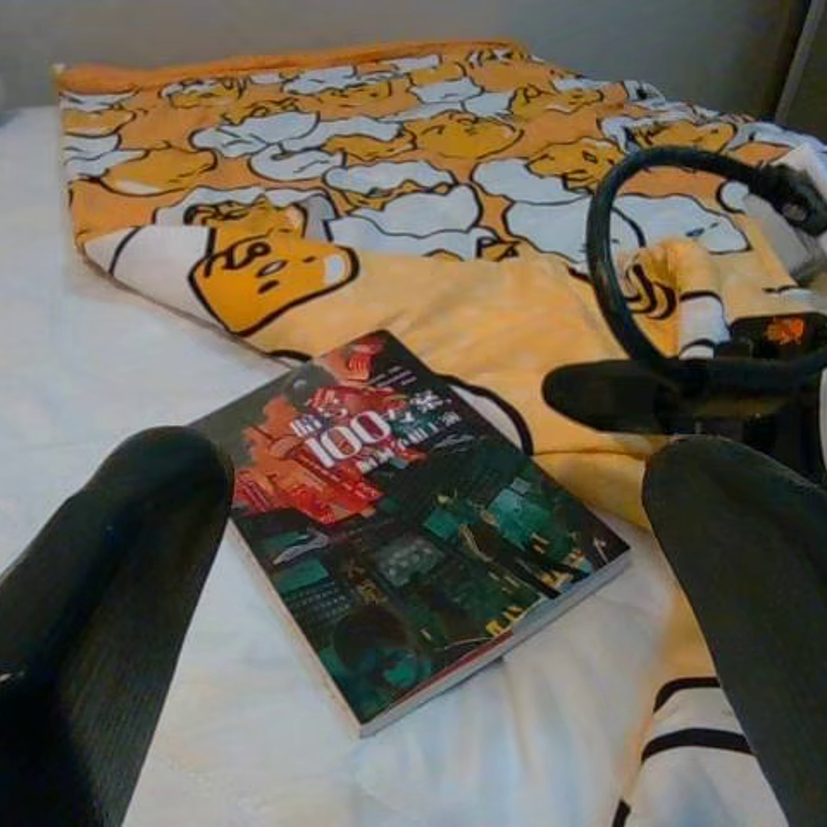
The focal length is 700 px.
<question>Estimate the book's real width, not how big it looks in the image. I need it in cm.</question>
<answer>roughly 13.5 cm</answer>
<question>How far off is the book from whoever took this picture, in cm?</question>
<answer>roughly 30.5 cm</answer>
